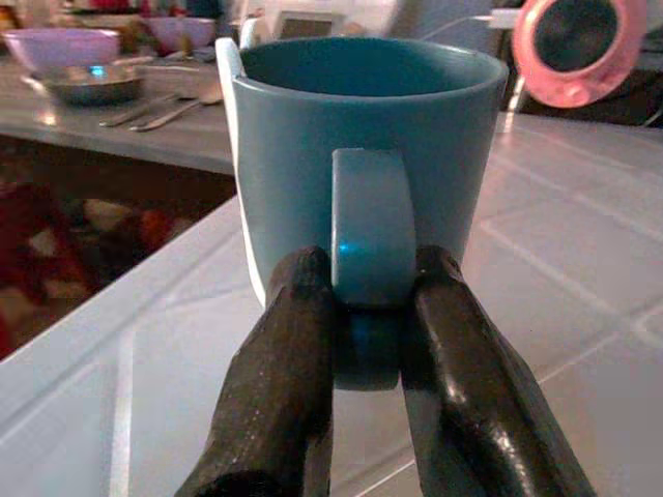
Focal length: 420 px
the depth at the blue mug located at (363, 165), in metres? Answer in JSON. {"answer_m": 0.089}
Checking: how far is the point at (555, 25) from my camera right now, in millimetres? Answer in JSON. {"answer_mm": 524}
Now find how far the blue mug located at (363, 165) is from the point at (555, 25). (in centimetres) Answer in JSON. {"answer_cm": 57.5}
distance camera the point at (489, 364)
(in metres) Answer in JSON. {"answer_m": 0.060}
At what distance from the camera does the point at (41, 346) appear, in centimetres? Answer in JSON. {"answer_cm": 18.1}
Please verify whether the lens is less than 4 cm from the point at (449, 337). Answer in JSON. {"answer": false}
